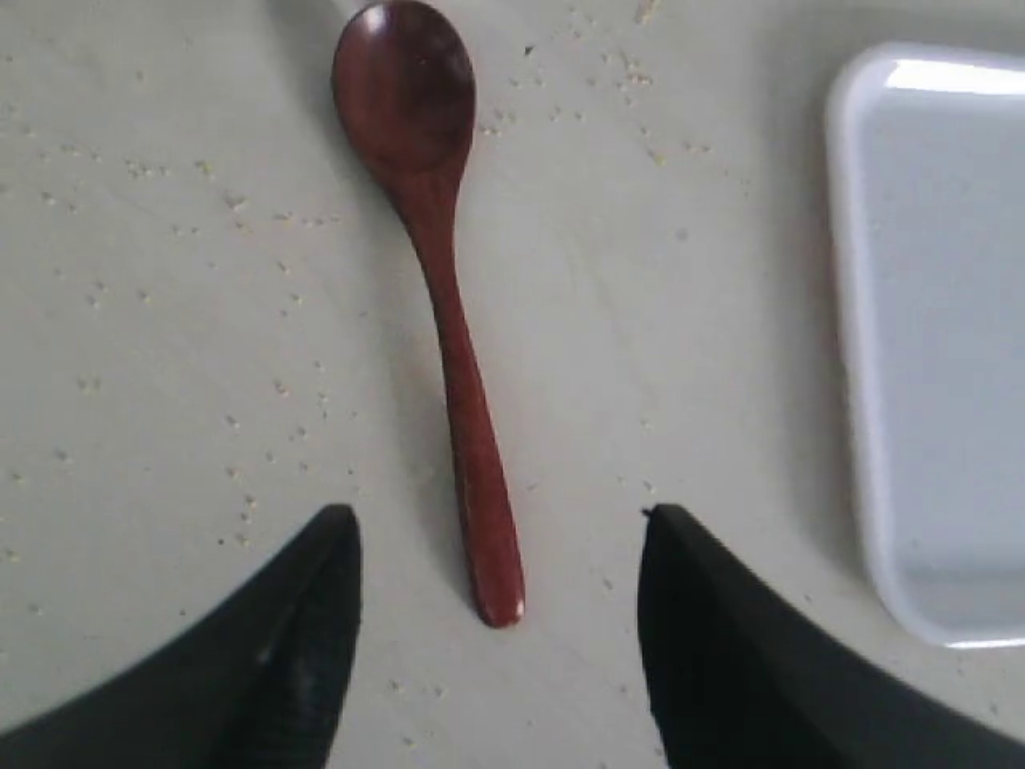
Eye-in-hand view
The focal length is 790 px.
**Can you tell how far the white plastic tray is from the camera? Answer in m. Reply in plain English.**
The camera's distance to the white plastic tray comes out to 0.281 m.

